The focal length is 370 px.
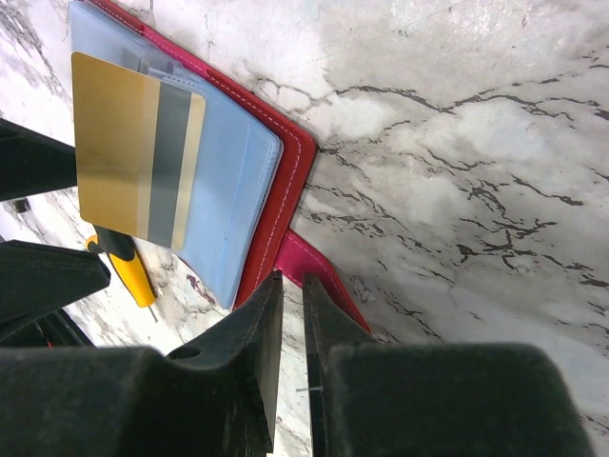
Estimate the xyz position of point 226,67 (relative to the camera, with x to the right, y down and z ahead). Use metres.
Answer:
(-0.031, -0.063, 0.142)

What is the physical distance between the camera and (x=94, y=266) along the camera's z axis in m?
0.13

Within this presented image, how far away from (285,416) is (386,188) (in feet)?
0.49

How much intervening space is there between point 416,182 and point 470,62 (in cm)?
3.5

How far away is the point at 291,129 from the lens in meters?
0.13

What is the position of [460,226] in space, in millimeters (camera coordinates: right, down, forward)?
(44, -1, 108)

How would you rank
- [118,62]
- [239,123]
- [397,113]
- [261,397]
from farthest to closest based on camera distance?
[118,62], [239,123], [397,113], [261,397]

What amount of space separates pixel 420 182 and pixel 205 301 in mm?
150

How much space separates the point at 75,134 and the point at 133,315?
0.18 meters

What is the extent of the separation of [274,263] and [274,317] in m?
0.04

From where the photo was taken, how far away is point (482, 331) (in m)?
0.12

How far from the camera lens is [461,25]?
91 millimetres

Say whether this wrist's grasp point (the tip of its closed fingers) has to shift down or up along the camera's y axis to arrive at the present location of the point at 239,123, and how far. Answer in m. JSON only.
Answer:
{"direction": "up", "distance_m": 0.059}

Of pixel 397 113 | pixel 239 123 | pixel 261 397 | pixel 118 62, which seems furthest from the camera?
pixel 118 62

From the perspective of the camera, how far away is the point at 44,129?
0.28 m

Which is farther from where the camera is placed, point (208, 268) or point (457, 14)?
point (208, 268)

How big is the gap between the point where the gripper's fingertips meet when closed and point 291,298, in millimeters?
20

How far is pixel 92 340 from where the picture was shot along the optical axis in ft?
1.29

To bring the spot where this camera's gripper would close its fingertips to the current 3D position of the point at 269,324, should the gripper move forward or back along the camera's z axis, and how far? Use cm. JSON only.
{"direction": "back", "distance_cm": 4.2}

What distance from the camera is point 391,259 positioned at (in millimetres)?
127

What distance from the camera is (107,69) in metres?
0.14

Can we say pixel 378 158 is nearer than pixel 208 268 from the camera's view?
Yes

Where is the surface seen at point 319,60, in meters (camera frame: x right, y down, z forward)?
(0.004, -0.054, 0.118)

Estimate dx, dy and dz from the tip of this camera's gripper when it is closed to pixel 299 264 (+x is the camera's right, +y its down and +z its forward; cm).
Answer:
(0.2, -0.6, 0.3)

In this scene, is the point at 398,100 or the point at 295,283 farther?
the point at 295,283

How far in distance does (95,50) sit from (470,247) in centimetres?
18.4

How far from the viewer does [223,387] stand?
5.3 cm
